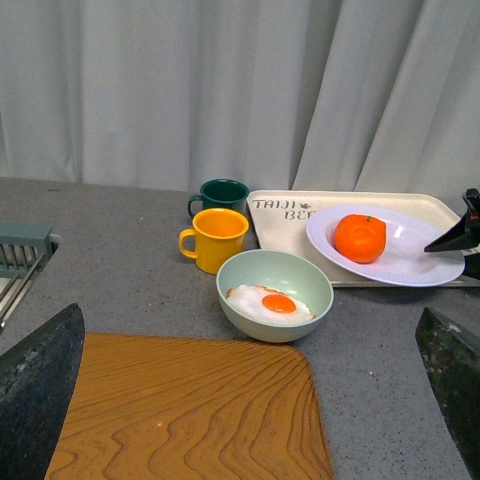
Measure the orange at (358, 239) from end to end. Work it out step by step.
True span ≈ 7.1 cm
Edges: (334, 239), (385, 239)
Span in pixels = 385 - 334 = 51 px
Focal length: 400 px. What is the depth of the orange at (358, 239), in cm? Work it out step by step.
Distance = focal length * true span / span in pixels = 400 * 7.1 / 51 = 55.7 cm
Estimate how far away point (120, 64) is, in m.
0.648
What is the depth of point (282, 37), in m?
0.607
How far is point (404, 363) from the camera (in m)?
0.443
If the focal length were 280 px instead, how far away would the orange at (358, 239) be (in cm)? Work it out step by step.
Distance = focal length * true span / span in pixels = 280 * 7.1 / 51 = 39.0 cm
